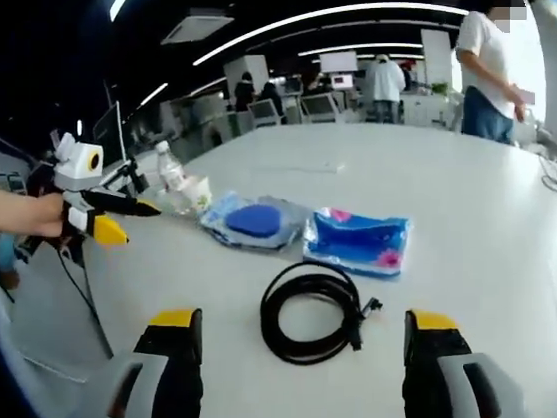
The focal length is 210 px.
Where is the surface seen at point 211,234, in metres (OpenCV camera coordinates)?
(-0.125, 0.046, 0.376)

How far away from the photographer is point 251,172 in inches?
23.80

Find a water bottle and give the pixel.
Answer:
(170, 185)

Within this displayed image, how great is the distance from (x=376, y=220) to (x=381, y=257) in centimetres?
8.0

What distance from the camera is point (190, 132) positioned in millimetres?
4660

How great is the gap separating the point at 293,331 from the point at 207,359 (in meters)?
0.102

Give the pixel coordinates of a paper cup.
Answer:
(195, 195)

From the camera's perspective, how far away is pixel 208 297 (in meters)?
0.253

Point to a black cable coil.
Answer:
(312, 313)

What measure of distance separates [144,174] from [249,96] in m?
2.247

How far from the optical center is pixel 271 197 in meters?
0.406

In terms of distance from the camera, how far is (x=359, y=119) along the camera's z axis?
9.069ft

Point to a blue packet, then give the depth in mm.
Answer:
(358, 243), 264 mm

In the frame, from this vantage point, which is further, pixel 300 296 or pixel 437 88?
pixel 437 88

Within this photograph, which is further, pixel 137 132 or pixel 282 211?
pixel 137 132

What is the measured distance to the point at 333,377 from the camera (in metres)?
0.140

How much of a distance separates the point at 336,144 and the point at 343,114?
223.0 cm

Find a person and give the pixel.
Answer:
(487, 60)

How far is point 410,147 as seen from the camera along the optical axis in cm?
55.8

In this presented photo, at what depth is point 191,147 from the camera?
4.487 meters

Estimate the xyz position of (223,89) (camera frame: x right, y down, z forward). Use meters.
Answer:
(-1.501, -3.129, 4.787)

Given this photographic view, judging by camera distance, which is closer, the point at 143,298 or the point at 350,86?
the point at 143,298
